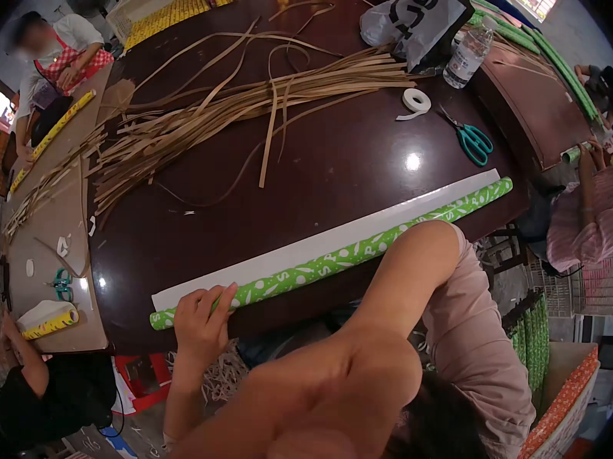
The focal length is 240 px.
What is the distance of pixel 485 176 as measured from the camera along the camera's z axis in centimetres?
36.1

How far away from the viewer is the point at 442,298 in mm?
204

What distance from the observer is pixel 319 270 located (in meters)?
0.31

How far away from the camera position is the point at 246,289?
30.4 cm

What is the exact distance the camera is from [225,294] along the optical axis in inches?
11.51

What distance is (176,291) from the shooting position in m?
0.32

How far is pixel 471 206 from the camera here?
32.4 cm

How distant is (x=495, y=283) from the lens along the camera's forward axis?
103.4cm
